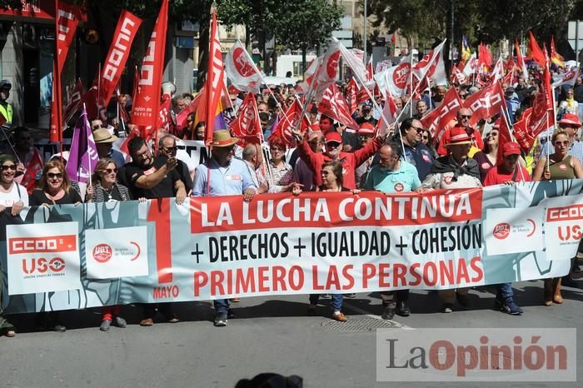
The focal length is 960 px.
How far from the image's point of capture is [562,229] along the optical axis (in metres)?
9.24

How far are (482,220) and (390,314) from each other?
4.12 feet

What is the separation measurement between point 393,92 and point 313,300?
1007 centimetres

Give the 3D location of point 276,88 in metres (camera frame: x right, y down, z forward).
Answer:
(-0.44, -2.98, 27.08)

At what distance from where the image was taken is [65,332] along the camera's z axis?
8297 millimetres

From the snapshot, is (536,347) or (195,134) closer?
(536,347)

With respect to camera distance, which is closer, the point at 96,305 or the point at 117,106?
the point at 96,305

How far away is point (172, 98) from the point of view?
17.4m

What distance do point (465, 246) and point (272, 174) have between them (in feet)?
7.98

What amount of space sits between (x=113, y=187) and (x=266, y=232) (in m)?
1.43

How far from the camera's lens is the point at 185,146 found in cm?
1155

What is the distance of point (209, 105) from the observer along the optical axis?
9.20 meters

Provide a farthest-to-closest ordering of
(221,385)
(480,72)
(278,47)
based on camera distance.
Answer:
(278,47) → (480,72) → (221,385)

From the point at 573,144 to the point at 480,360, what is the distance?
198 inches

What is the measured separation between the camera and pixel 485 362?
7.22 meters

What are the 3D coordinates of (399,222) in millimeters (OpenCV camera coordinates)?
(993, 265, 8812)

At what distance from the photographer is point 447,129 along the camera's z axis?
1285cm

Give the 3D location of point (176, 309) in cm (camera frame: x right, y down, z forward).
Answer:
(-112, 112, 926)

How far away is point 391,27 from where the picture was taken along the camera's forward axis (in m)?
69.6

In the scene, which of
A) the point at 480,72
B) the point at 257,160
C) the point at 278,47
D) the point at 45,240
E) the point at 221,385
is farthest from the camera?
the point at 278,47

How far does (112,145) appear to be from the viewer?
11.2 m

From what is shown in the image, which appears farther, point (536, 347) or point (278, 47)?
point (278, 47)

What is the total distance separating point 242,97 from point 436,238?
500 inches
